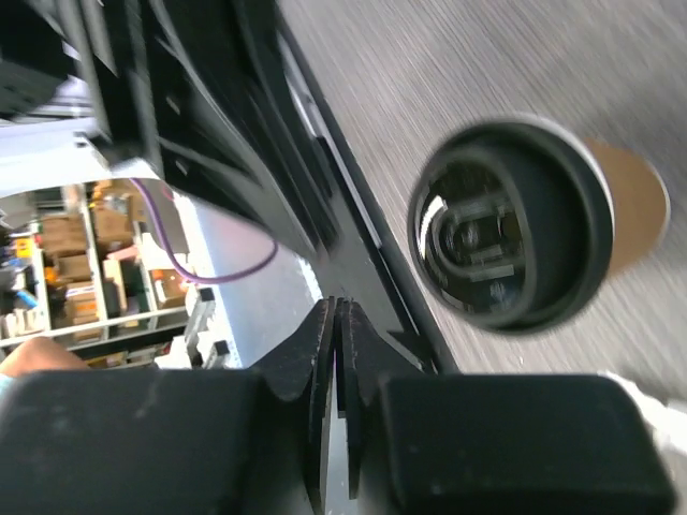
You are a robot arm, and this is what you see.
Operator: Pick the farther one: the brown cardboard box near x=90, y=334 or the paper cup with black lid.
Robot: the brown cardboard box
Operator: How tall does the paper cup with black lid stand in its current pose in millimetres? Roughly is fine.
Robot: ~115 mm
